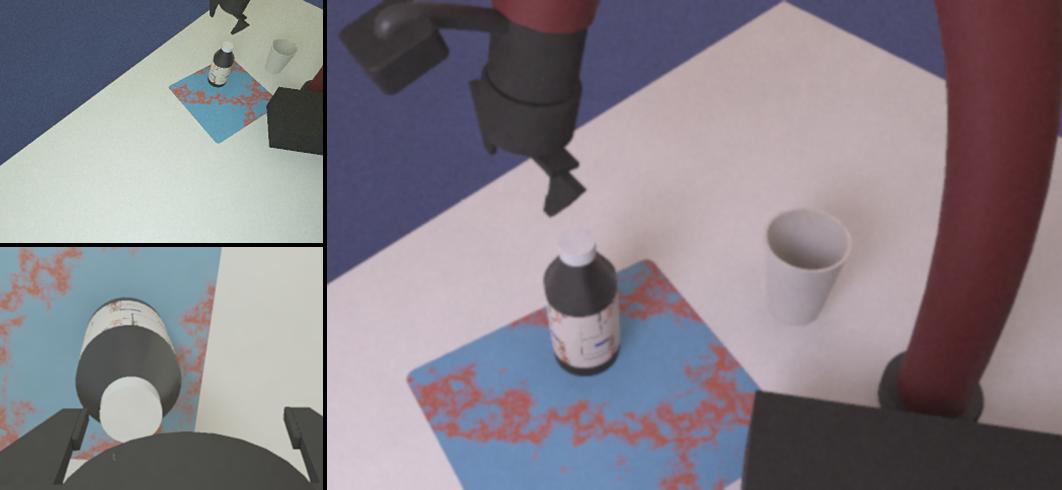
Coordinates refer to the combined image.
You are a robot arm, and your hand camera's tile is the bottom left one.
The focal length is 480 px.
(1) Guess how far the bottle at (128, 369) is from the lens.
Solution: Maybe 25.0 cm.
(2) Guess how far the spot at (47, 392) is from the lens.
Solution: Maybe 38.5 cm.
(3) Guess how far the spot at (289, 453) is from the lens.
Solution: Maybe 42.3 cm.
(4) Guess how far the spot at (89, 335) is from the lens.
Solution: Maybe 30.3 cm.
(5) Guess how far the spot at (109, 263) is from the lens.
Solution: Maybe 35.6 cm.
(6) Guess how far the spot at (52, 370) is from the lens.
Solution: Maybe 37.9 cm.
